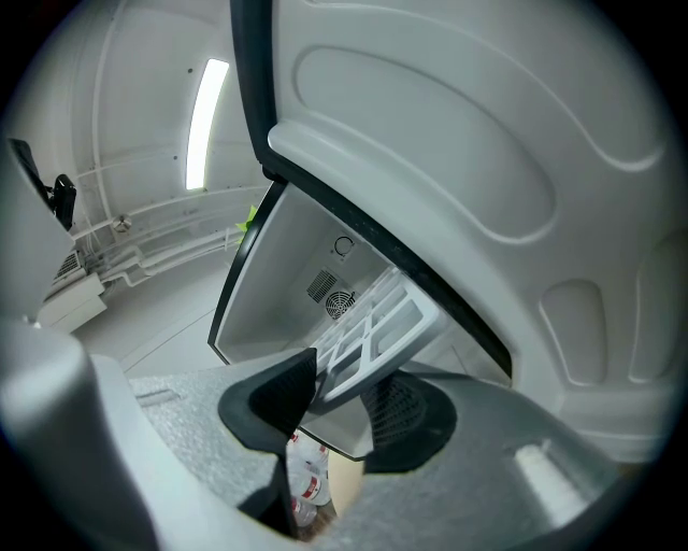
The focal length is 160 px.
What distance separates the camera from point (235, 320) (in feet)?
0.77

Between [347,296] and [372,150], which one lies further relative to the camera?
[347,296]

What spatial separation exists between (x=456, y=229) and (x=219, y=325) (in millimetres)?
337

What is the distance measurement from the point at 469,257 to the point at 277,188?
20.7 cm

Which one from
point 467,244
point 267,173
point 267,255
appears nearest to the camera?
point 467,244

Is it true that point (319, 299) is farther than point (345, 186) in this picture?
Yes

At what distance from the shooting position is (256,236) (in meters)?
0.20

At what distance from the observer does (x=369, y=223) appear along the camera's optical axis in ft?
0.34

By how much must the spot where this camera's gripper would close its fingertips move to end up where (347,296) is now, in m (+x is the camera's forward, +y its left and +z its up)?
(0.262, -0.021, -0.003)

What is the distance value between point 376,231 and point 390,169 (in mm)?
42

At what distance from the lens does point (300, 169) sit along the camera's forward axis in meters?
0.11

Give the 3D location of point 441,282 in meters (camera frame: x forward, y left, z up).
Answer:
(0.099, -0.067, -0.007)

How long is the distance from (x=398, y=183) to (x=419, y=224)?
0.095ft

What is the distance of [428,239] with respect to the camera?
93 millimetres

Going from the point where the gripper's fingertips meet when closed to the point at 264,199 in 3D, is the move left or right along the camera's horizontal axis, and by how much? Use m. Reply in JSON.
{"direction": "left", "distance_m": 0.091}

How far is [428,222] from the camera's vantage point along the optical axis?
0.296 feet

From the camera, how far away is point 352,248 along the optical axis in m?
0.34

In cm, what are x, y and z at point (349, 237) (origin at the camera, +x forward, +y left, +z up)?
(33.2, -1.7, 7.3)

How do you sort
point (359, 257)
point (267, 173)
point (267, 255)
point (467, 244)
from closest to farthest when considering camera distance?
point (467, 244), point (267, 173), point (267, 255), point (359, 257)

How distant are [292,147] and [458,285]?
0.15 meters

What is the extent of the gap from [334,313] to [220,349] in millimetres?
252

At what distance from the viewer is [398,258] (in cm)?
10.3

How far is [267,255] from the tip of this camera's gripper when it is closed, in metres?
0.15

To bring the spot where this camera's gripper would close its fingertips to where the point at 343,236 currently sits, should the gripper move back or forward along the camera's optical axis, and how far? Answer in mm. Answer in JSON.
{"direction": "forward", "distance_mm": 228}

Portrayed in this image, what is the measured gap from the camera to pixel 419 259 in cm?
10.1

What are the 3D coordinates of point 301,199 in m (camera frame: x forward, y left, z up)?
(0.192, 0.051, 0.092)

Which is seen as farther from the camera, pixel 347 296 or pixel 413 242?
pixel 347 296
